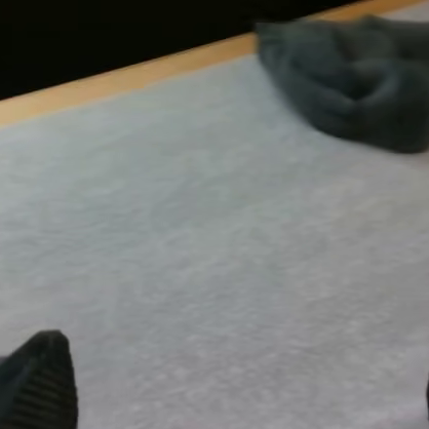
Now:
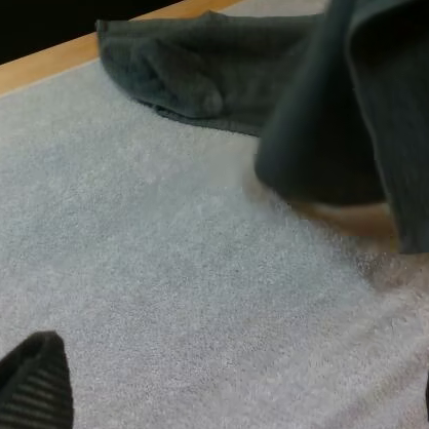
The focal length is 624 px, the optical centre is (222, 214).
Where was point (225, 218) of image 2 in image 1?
[365, 199]
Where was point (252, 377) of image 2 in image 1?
[381, 348]
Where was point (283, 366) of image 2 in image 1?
[415, 343]
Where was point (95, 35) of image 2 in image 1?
[254, 34]
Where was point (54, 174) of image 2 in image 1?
[202, 149]
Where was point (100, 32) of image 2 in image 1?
[258, 32]
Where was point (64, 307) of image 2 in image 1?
[198, 262]
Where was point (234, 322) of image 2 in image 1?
[365, 295]
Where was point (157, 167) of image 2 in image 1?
[300, 149]
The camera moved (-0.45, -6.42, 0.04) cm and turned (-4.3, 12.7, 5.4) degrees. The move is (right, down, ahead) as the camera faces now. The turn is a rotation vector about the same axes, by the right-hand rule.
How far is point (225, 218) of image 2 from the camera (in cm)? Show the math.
Match in image 1: (365, 199)
Lens distortion: small
With the camera's turn undone = (365, 199) rotated by (4.3, -12.7, -5.4) degrees = (221, 146)
Shift in y = 146 - 218 = -72 px
Pixels from centre = 146 - 214 = -68 px
Depth = (focal length · move down - pixels from centre · move ahead) / shift = (624 · (-6.42) - (-68) · 0.04) / (-72) = (-4006.08 - (-2.72)) / (-72) = -4003.36 / (-72) = 55.6 cm
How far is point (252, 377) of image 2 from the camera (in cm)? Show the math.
Match in image 1: (381, 348)
Lens distortion: small
With the camera's turn undone = (381, 348) rotated by (4.3, -12.7, -5.4) degrees = (248, 288)
Shift in y = 288 - 377 = -89 px
Pixels from centre = 288 - 214 = 74 px
Depth = (focal length · move down - pixels from centre · move ahead) / shift = (624 · (-6.42) - 74 · 0.04) / (-89) = (-4006.08 - 2.96) / (-89) = -4009.04 / (-89) = 45.0 cm
